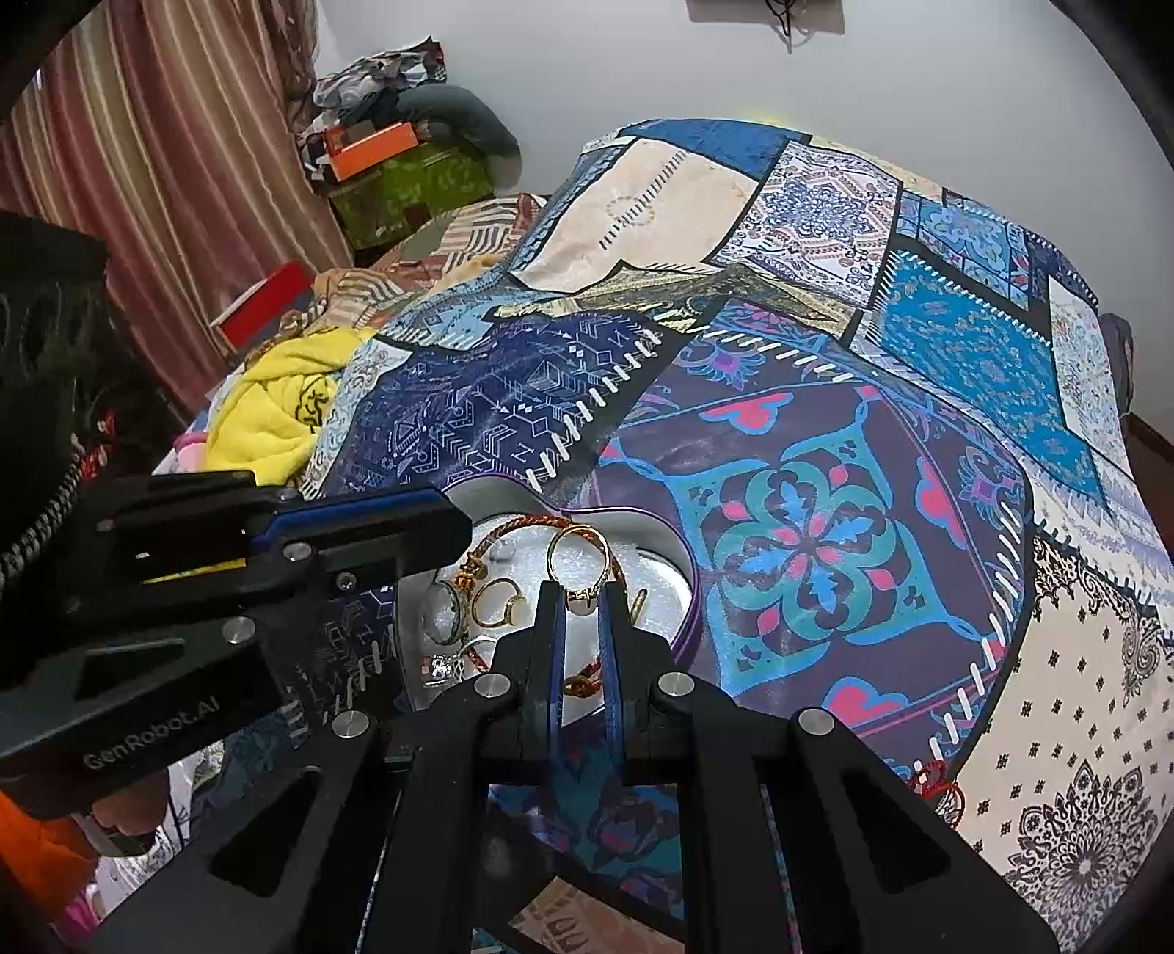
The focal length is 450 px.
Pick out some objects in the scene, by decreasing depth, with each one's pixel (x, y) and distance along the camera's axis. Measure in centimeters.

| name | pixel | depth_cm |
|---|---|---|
| orange box | [356, 158] | 99.8 |
| red box | [243, 321] | 83.8 |
| yellow cloth | [267, 425] | 37.7 |

